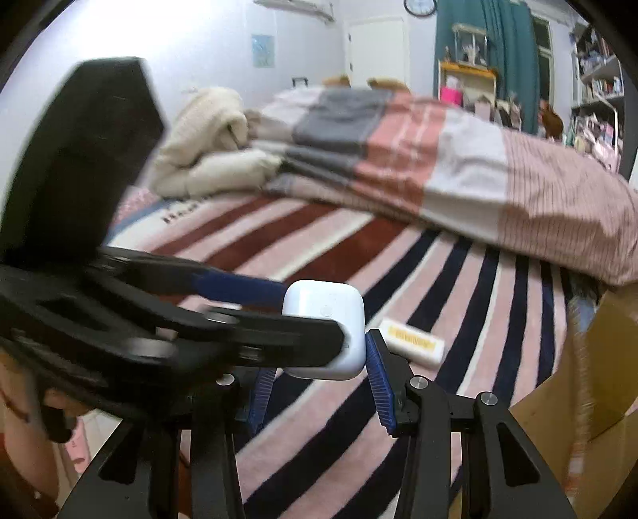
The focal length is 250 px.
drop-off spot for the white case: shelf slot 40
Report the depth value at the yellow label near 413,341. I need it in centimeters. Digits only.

25

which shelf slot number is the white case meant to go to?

it should go to shelf slot 40.

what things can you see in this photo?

there's a black gripper holding a small white case, a white item with a yellow label, a striped bed cover, a bunched-up blanket, a cardboard box, a clock and some shelves.

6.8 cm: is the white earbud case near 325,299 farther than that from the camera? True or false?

true

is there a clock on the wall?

yes, there's a round clock up on the wall at the back.

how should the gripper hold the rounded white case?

grip it gently but firmly by its sides, since it's smooth and could slip or get scratched.

